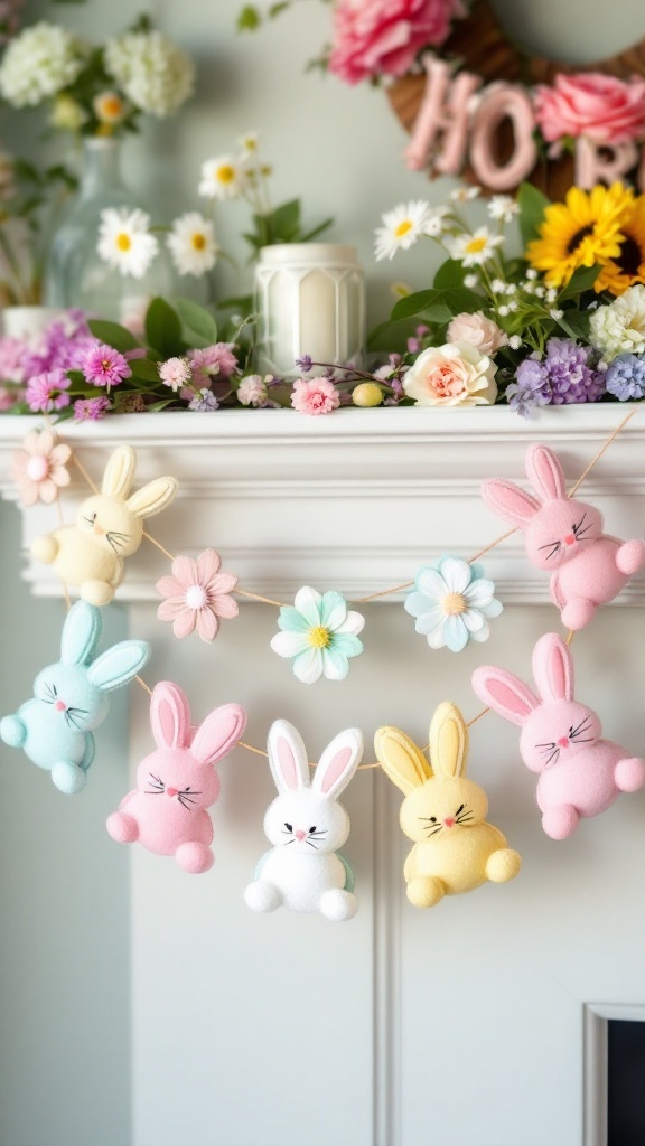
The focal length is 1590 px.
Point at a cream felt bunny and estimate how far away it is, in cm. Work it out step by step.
Position in the image: (443, 814)
Opposite edges: (439, 706), (466, 890)
Apparent size = √((466 − 439)² + (890 − 706)²) = 186 px
Real size ≈ 11.6 cm
Distance = focal length × real size / apparent size = 1590 × 11.6 / 186 = 99.2 cm
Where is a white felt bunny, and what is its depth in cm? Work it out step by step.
Position in the image: (307, 827)
Opposite edges: (297, 731), (302, 910)
Apparent size = √((302 − 297)² + (910 − 731)²) = 179 px
Real size ≈ 11.3 cm
Distance = focal length × real size / apparent size = 1590 × 11.3 / 179 = 100.4 cm
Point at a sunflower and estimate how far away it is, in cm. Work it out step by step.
Position in the image: (580, 232)
Opposite edges: (536, 270), (628, 188)
Apparent size = √((628 − 536)² + (270 − 188)²) = 123 px
Real size ≈ 8.2 cm
Distance = focal length × real size / apparent size = 1590 × 8.2 / 123 = 106.0 cm
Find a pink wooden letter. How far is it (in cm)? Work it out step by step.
Position in the image: (442, 120)
Opposite edges: (433, 170), (449, 64)
Apparent size = √((449 − 433)² + (170 − 64)²) = 107 px
Real size ≈ 7.5 cm
Distance = focal length × real size / apparent size = 1590 × 7.5 / 107 = 111.4 cm
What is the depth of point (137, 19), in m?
1.198
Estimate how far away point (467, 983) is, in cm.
108.6
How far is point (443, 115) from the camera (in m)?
1.122
